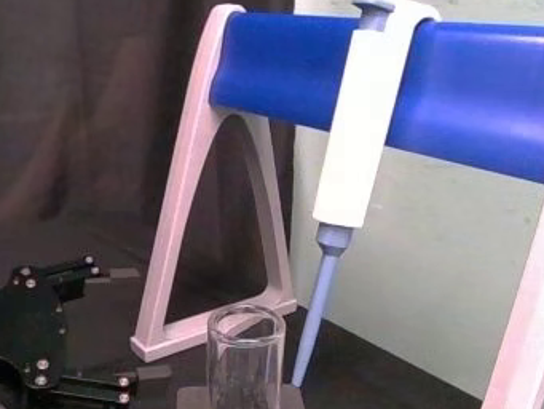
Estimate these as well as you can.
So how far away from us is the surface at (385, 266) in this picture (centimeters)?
92.5 centimeters
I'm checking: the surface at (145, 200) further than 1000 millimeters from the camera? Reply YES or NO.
NO
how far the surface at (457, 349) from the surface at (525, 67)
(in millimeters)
632 millimeters
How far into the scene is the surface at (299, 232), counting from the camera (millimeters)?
1005 millimeters
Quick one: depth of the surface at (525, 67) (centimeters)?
30.4 centimeters
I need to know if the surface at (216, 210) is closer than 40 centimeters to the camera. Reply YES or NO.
NO
